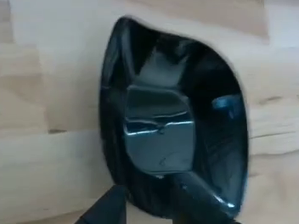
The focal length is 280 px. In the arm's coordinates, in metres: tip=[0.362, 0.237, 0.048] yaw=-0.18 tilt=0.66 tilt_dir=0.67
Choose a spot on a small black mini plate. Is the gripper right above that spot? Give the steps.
Small black mini plate: at (227, 139)
Where the gripper would land: (136, 197)
Gap right in the picture ≈ 0.046 m
Gap up in the picture ≈ 0.027 m
Picture right, in the arm's axes = (cos(yaw), sin(yaw)) = (cos(-0.18), sin(-0.18)) = (0.984, -0.179)
Picture up, in the arm's axes = (-sin(yaw), cos(yaw)) = (0.179, 0.984)
Move = gap right · picture right + gap up · picture up = 0.046 · (0.984, -0.179) + 0.027 · (0.179, 0.984) = (0.050, 0.018) m
New position = tip + move = (0.362, 0.237) + (0.050, 0.018) = (0.412, 0.255) m
Distance to move = √(0.050² + 0.018²) = 0.053 m
Lined up (within 0.02 m)? 0.053 ≥ 0.02, so no
